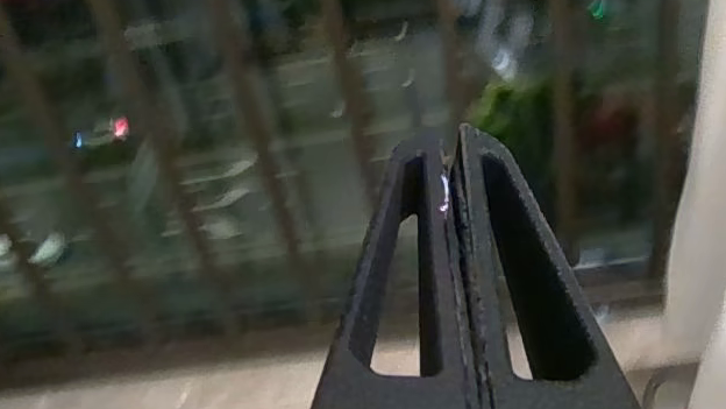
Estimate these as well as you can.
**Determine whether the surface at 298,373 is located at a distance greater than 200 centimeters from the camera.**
no

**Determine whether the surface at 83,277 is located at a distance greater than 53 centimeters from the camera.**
yes

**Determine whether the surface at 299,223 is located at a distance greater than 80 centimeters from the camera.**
yes

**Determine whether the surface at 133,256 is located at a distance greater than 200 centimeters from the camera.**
no

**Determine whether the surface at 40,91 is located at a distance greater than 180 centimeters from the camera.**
no

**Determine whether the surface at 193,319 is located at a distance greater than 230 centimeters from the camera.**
no

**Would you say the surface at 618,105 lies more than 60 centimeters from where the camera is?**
yes

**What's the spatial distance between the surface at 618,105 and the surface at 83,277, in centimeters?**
81.6

